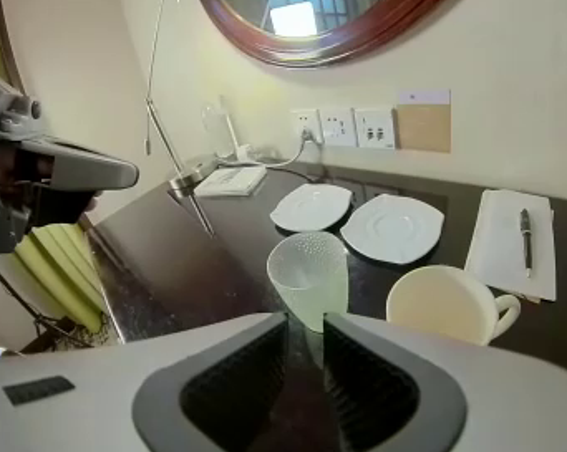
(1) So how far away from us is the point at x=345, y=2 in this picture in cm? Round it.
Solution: around 33 cm
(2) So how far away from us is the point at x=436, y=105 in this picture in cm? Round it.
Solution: around 35 cm
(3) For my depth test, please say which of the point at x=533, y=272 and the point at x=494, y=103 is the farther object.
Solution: the point at x=494, y=103
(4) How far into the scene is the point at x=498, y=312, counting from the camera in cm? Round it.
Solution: around 15 cm
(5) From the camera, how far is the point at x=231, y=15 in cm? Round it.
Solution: around 51 cm
